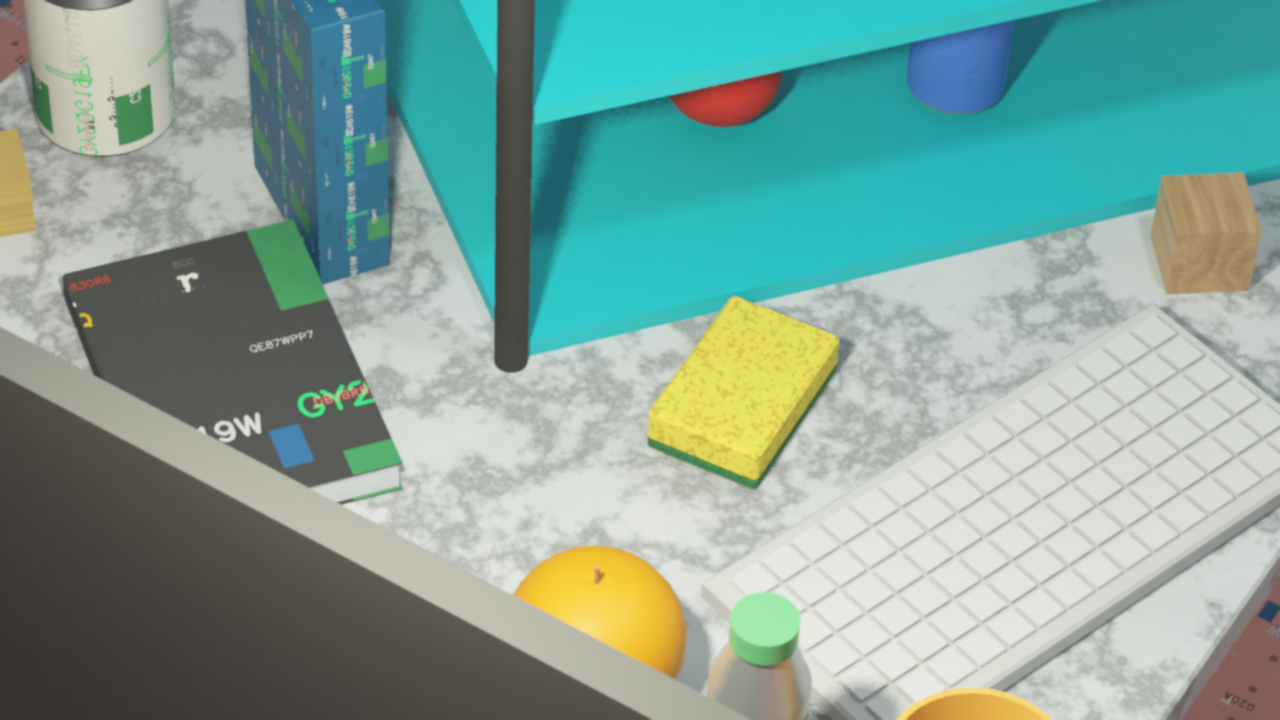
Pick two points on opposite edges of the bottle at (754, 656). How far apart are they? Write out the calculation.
Actual size ≈ 3.7 cm
Edge pixels: (716, 656), (803, 656)
Size in pixels = 803 - 716 = 87 px
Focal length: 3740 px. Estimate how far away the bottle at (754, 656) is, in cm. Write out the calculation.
Depth = focal length · actual size / size in pixels = 3740 · 3.7 / 87 = 159.1 cm
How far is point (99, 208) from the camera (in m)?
1.936
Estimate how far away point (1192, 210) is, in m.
1.901
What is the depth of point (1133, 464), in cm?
181.5
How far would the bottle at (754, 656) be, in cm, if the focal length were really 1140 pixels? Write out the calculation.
Depth = focal length · actual size / size in pixels = 1140 · 3.7 / 87 = 48.5 cm
